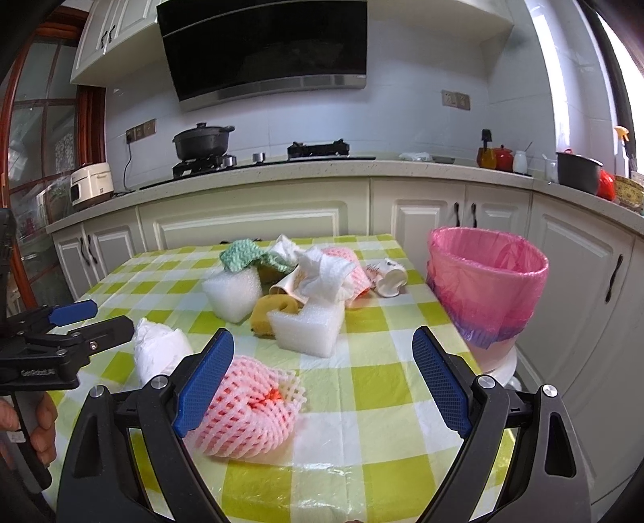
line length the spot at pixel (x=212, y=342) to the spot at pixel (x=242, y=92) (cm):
121.8
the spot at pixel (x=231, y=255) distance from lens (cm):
32.8
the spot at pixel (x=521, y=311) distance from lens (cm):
28.5
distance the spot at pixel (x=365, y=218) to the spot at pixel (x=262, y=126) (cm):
78.6
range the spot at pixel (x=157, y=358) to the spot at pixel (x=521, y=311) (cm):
47.7
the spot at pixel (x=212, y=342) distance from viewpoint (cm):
9.7
